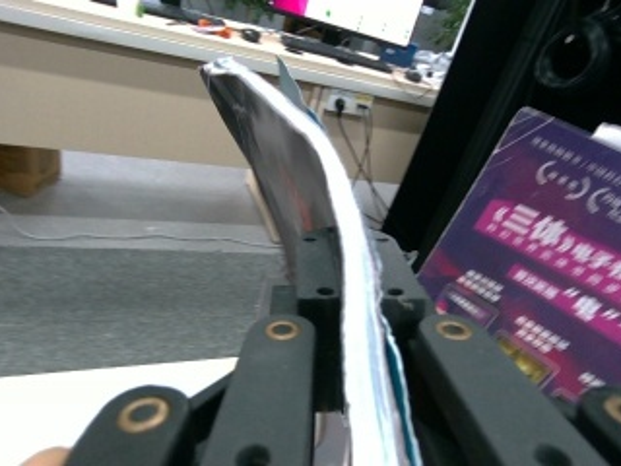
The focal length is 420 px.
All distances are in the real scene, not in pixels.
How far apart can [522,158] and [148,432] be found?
0.276 m

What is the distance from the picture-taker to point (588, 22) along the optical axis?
103.9cm

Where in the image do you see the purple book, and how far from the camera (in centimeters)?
[598,263], 23.3 centimeters

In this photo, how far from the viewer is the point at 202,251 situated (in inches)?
64.37

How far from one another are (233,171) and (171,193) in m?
0.448

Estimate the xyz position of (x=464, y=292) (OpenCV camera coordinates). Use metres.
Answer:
(0.108, 0.042, 0.295)

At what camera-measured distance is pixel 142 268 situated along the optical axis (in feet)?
4.779

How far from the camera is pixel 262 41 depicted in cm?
148.5

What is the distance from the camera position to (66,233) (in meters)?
1.502

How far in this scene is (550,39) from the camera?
1135 millimetres

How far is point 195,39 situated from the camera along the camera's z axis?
1.254 meters

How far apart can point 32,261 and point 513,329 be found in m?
1.490

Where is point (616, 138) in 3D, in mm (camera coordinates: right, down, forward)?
(196, -60, 268)

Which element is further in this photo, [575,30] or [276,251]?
[276,251]

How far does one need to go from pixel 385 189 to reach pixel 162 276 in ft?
3.449

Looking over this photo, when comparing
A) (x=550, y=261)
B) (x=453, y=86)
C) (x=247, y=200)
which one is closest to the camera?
(x=550, y=261)

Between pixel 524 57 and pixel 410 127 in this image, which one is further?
pixel 410 127

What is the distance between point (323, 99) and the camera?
150.1 centimetres
